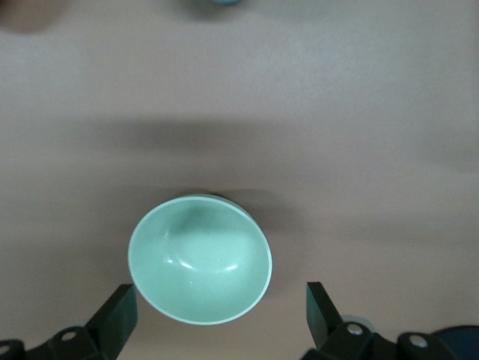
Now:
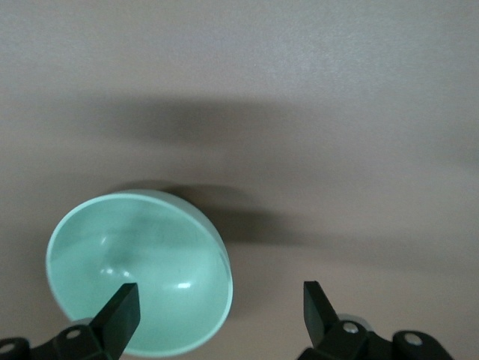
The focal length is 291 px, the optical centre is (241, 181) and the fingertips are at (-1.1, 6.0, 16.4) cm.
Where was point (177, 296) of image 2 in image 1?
[228, 276]
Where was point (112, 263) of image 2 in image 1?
[175, 254]
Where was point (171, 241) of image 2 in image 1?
[221, 232]
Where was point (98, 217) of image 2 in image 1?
[163, 219]
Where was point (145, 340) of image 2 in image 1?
[204, 312]
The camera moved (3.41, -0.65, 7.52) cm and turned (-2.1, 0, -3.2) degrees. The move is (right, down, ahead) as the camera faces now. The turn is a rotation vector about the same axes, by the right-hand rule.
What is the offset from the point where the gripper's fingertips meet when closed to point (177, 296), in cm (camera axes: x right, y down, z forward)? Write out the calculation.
In image 1: (228, 276)
Lens distortion: small
With the camera's turn undone = (228, 276) rotated by (2.1, 0, 3.2) degrees = (223, 263)
Disparity in x = 223 - 177 = 46 px
Pixels from centre = 223 - 241 = -18 px
Depth = (focal length * move right - pixels from centre * move ahead) / disparity = (291 * 3.41 - (-18) * 7.52) / 46 = (992.31 - (-135.36)) / 46 = 1127.67 / 46 = 24.5 cm
Right of the camera = (x - centre x) * depth / focal length = (177 - 241) * 24.5 / 291 = -5.4 cm
Down from the camera = (y - centre y) * depth / focal length = (296 - 181) * 24.5 / 291 = 9.7 cm
Offset = (right, down, depth) - fingertips = (-5.4, 9.7, 24.5) - (-1.1, 6.0, 16.4) = (-4.3, 3.7, 8.1) cm
Between the fingers? no
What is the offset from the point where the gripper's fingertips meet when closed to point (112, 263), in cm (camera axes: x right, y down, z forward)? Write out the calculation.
In image 1: (175, 254)
Lens distortion: small
With the camera's turn undone = (175, 254) rotated by (2.1, 0, 3.2) degrees = (172, 239)
Disparity in x = 172 - 112 = 60 px
Pixels from centre = 172 - 241 = -69 px
Depth = (focal length * move right - pixels from centre * move ahead) / disparity = (291 * 3.41 - (-69) * 7.52) / 60 = (992.31 - (-518.88)) / 60 = 1511.19 / 60 = 25.2 cm
Right of the camera ≈ -11.3 cm
Down from the camera ≈ 7.2 cm
Offset = (right, down, depth) - fingertips = (-11.3, 7.2, 25.2) - (-1.1, 6.0, 16.4) = (-10.2, 1.2, 8.8) cm
Between the fingers? no
